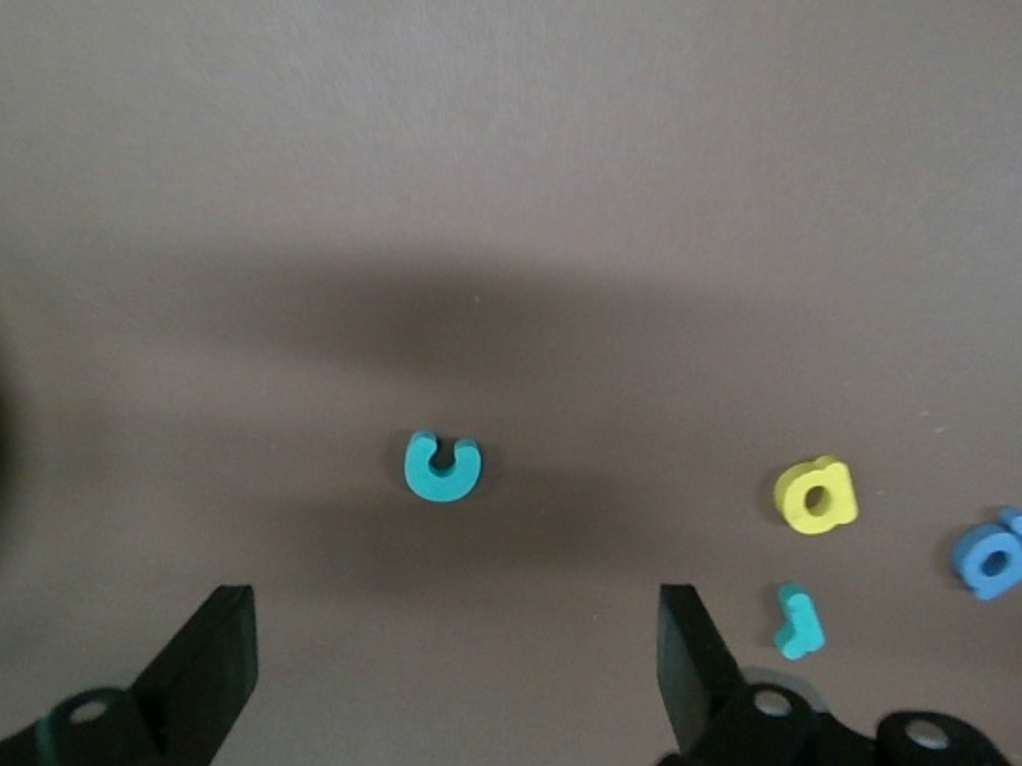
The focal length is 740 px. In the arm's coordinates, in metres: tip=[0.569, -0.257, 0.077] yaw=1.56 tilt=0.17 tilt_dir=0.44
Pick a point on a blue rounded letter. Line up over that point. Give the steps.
Blue rounded letter: pixel (1002, 551)
Going straight down, the gripper lands at: (453, 463)
Gap right in the picture: about 0.200 m
Gap up in the picture: about -0.048 m
Picture right, in the arm's axes = (cos(yaw), sin(yaw)) = (cos(1.56), sin(1.56)) = (0.011, 1.000)
Picture up, in the arm's axes = (-sin(yaw), cos(yaw)) = (-1.000, 0.011)
Move = gap right * picture right + gap up * picture up = 0.200 * (0.011, 1.000) + (-0.048) * (-1.000, 0.011) = (0.050, 0.199) m
New position = tip + move = (0.569, -0.257) + (0.050, 0.199) = (0.619, -0.058) m
Distance to move = sqrt(0.050^2 + 0.199^2) = 0.205 m
Lined up before moving (within 0.02 m)? 0.205 >= 0.02, so no
